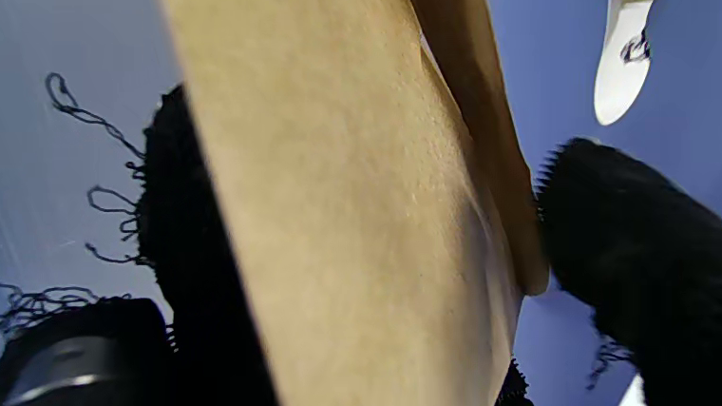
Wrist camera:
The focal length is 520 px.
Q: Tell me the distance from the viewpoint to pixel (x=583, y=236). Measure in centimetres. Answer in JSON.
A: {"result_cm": 7.4}
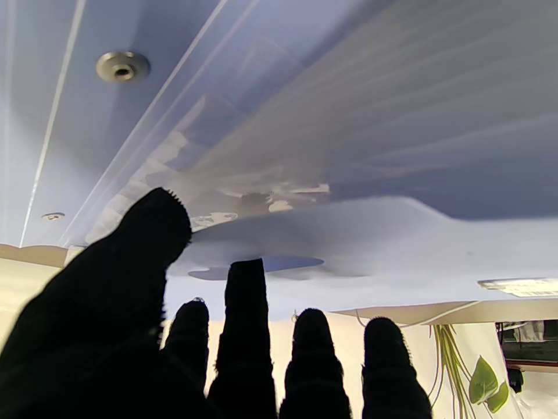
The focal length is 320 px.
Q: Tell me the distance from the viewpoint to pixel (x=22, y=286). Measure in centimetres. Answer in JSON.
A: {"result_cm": 34.5}
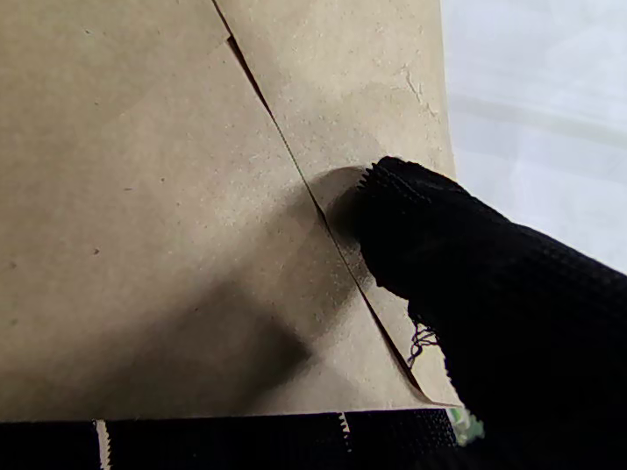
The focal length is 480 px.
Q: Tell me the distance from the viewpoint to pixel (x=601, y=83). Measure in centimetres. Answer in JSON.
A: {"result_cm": 54.2}
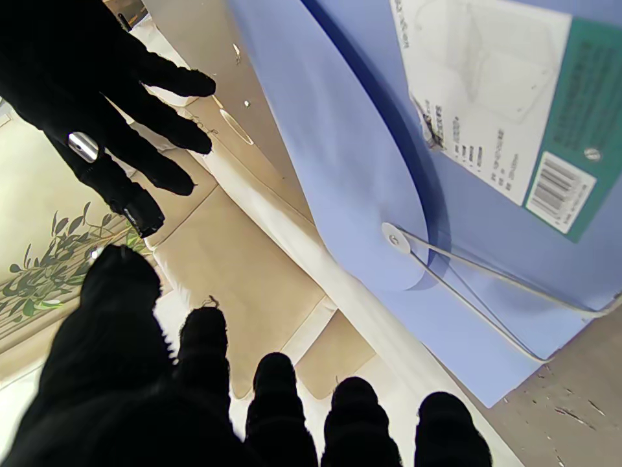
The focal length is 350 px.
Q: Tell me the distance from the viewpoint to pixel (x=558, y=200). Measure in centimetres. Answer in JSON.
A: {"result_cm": 12.3}
